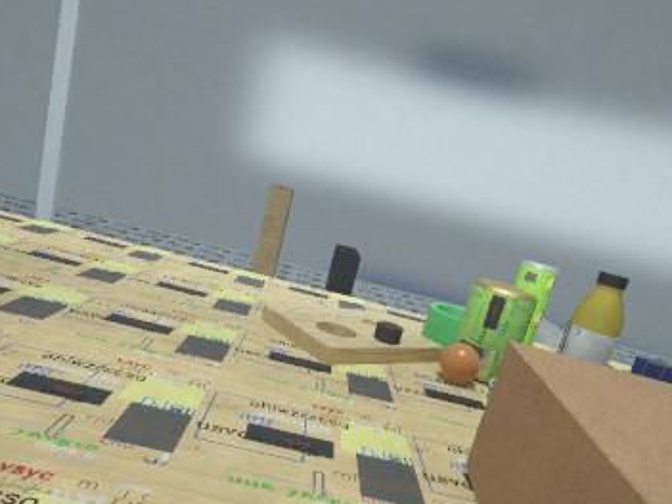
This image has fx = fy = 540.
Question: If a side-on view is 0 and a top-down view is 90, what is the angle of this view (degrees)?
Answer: 7

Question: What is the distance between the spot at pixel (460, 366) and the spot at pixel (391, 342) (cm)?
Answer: 8

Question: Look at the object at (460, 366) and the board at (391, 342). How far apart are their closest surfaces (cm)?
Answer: 3

